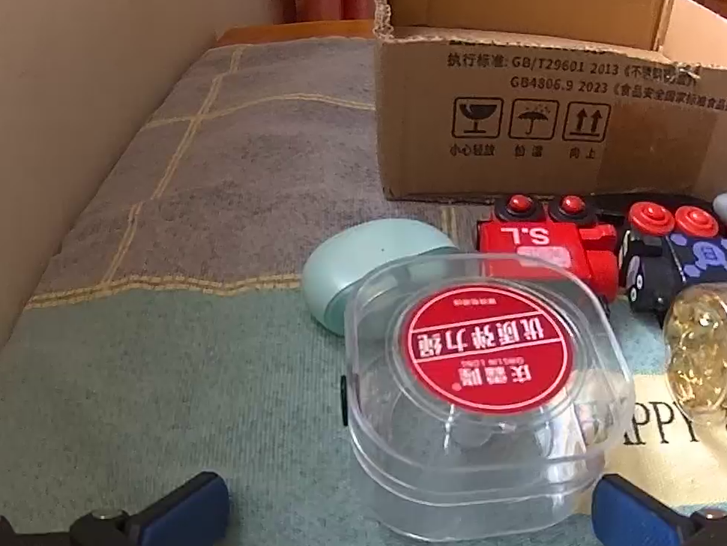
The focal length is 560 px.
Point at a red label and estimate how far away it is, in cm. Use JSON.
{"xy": [486, 348], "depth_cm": 14.0}
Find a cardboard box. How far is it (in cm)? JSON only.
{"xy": [515, 77], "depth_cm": 20.3}
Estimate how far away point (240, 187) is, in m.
0.255
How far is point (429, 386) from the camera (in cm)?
13.3
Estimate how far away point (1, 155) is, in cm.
18.5
